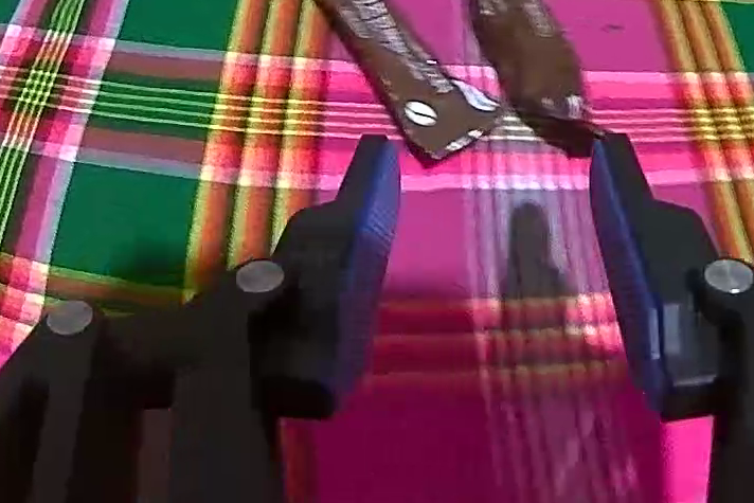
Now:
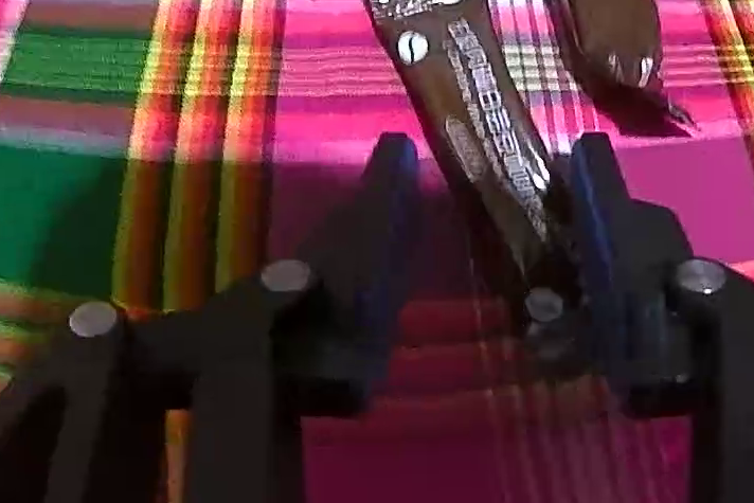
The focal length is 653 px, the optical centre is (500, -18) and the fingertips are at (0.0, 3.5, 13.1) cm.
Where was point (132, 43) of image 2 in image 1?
[203, 90]
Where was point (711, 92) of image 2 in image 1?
[674, 147]
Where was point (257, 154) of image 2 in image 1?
[308, 181]
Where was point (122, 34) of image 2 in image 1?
[193, 82]
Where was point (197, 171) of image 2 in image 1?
[258, 193]
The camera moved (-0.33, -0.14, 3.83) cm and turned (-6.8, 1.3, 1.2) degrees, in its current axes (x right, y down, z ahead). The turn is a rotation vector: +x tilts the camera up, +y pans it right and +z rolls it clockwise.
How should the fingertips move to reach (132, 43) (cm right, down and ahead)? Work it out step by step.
In image 1: (203, 90)
Lens distortion: too large to triangulate
Depth by eye ≈ 13.1 cm
Right of the camera ≈ -8.4 cm
Down from the camera ≈ 1.4 cm
From the fingertips = (right, down, depth) - fingertips = (-8.4, 1.4, 13.1) - (0.0, 3.5, 13.1) = (-8.4, -2.1, 0.0) cm
Would the fingertips close on that exact spot? no
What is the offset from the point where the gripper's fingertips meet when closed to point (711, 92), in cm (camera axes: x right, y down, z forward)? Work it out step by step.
In image 1: (674, 147)
Lens distortion: small
With the camera's turn undone = (674, 147) rotated by (6.8, -1.3, -1.2) degrees = (657, 62)
Disparity in x = 657 - 711 = -54 px
Pixels from centre = 657 - 500 = 157 px
Depth = (focal length · move right - pixels from centre · move ahead) / disparity = (653 · (-0.33) - 157 · 3.83) / (-54) = (-215.49 - 601.31) / (-54) = -816.8 / (-54) = 15.1 cm
Right of the camera ≈ 5.1 cm
Down from the camera ≈ 2.7 cm
From the fingertips = (right, down, depth) - fingertips = (5.1, 2.7, 15.1) - (0.0, 3.5, 13.1) = (5.1, -0.8, 2.0) cm
Would the fingertips close on that exact spot? no
